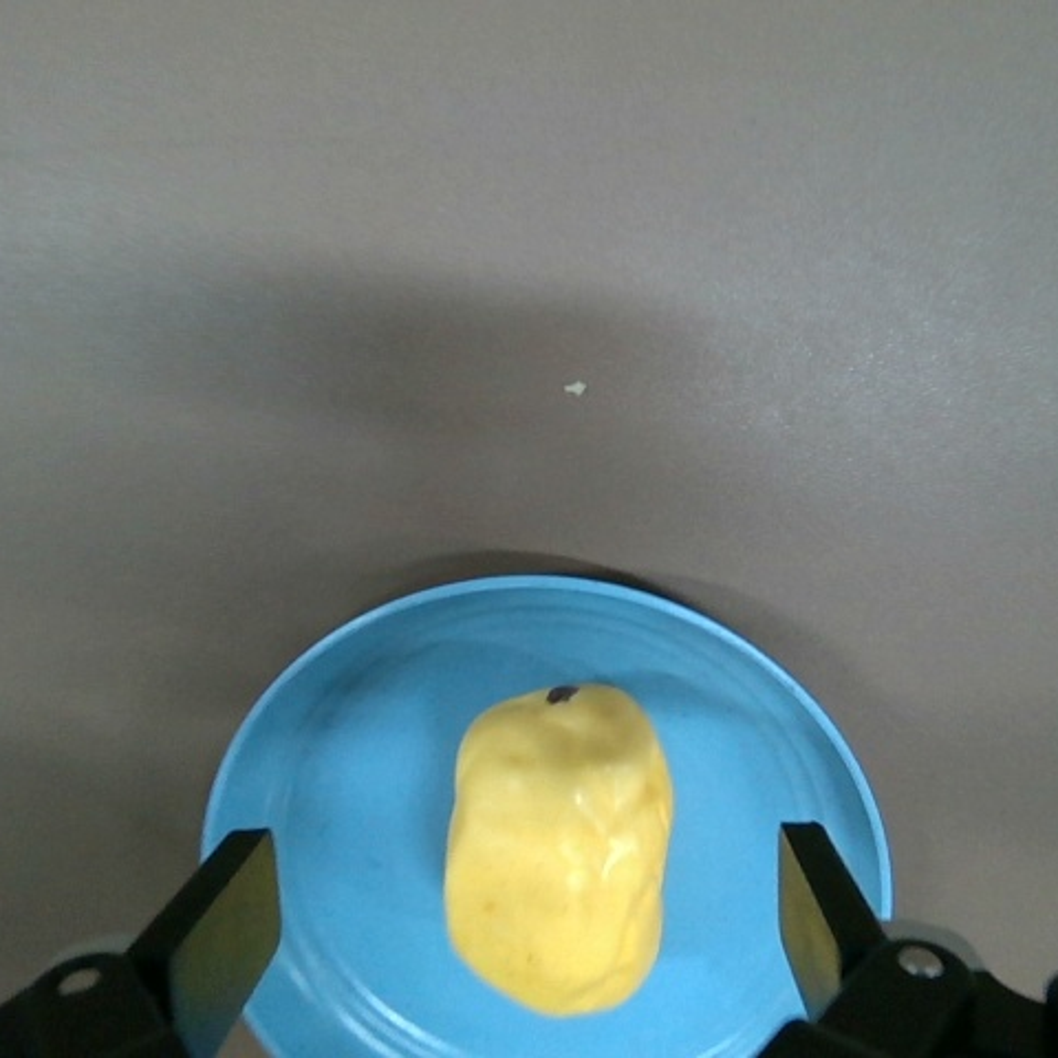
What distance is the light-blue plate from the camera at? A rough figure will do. about 10 inches
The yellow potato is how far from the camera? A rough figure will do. about 8 inches
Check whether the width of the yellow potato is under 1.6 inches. no
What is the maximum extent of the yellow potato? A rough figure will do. about 3 inches
